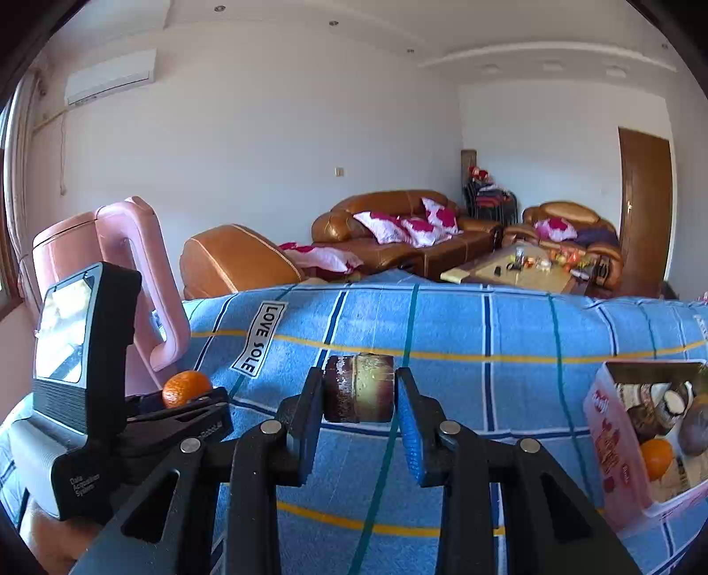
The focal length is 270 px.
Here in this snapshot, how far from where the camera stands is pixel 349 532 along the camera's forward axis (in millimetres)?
123

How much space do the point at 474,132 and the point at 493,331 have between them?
4617mm

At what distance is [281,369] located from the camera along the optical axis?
253mm

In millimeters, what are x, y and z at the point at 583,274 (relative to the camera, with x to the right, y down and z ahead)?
(1441, -193, 1279)

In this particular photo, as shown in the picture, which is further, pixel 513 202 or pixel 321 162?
pixel 513 202

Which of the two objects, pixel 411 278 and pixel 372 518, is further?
pixel 411 278

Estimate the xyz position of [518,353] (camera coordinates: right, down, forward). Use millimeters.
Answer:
(155, 47, 225)

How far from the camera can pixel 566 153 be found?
2.530m

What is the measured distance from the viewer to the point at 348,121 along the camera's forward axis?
7.695 ft

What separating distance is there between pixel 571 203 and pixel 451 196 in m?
1.827

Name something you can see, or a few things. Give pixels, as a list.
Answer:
- orange fruit (657, 458)
- plastic box (615, 447)

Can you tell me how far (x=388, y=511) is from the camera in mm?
134

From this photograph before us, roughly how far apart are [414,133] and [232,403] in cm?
368.6

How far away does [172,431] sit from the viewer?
0.096 m

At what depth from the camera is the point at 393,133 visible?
276.0 centimetres

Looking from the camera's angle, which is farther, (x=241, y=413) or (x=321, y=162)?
(x=321, y=162)

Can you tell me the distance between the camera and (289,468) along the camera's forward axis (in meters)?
0.064

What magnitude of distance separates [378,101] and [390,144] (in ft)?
1.877
